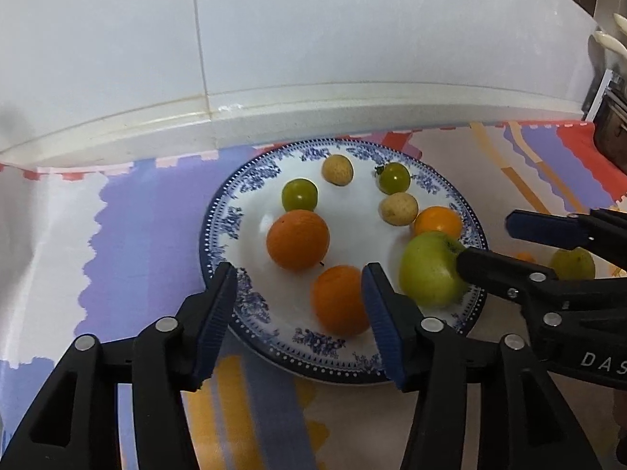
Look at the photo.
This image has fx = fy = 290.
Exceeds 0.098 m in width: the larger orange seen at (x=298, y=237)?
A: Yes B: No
B
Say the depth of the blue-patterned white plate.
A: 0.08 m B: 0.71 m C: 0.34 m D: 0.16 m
D
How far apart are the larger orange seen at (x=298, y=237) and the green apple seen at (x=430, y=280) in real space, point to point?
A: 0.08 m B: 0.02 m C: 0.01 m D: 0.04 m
A
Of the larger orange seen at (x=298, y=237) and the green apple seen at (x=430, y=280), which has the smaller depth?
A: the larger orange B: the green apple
B
